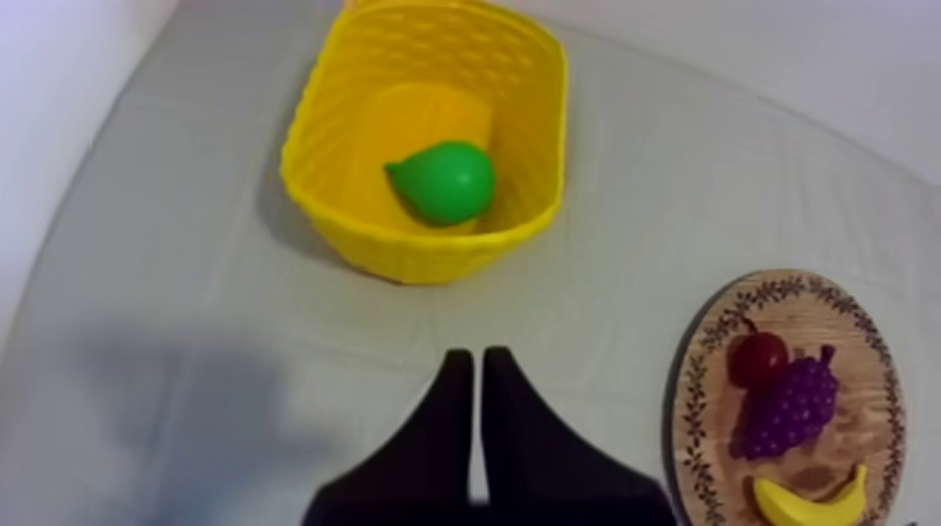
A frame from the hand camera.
The width of the green pear is 8.2 centimetres.
distance from the yellow basket located at (539,154) to the board located at (696,420) is roughly 26.2 centimetres
